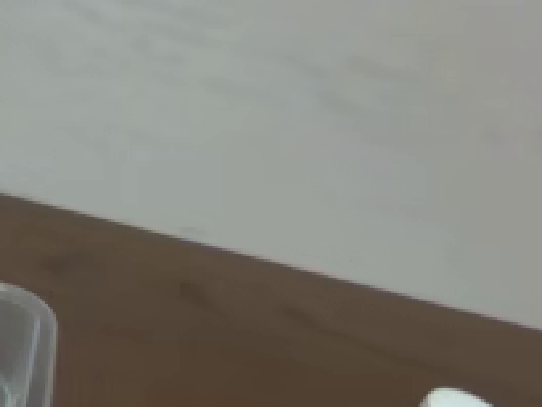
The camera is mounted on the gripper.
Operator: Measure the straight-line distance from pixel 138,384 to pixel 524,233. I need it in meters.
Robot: 0.345 meters
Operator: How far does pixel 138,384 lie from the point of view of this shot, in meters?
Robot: 0.444 meters
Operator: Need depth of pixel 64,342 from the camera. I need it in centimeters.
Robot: 45.4 centimeters
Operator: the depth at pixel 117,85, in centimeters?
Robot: 57.6 centimeters
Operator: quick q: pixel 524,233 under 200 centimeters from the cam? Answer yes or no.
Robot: yes
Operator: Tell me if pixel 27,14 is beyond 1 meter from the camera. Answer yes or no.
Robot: no
